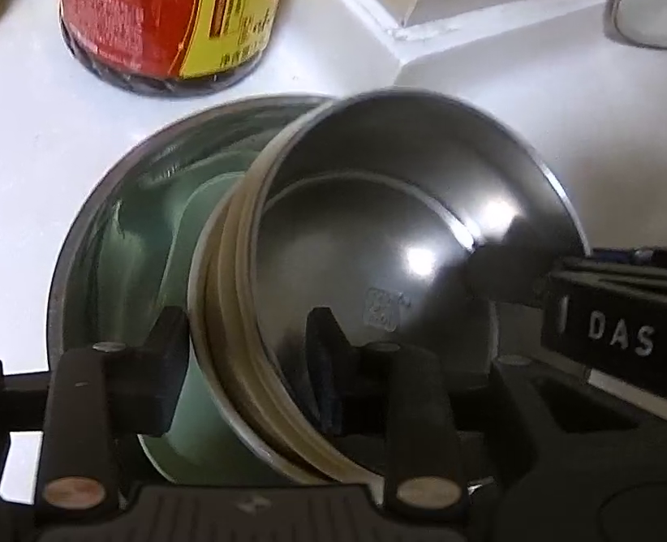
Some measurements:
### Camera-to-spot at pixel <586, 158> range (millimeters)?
About 368 mm.

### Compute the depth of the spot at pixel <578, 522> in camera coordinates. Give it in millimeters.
Close to 59 mm.

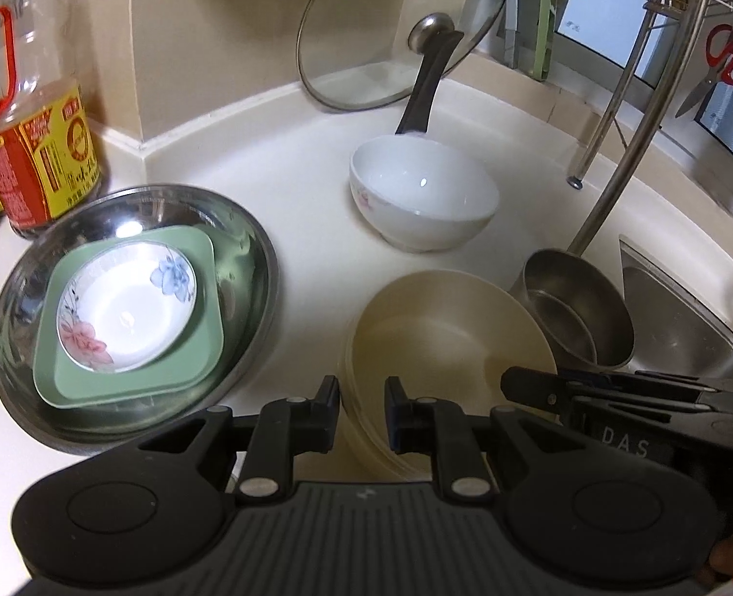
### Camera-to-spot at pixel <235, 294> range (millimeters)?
About 222 mm.

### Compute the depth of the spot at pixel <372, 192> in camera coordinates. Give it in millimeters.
Close to 243 mm.

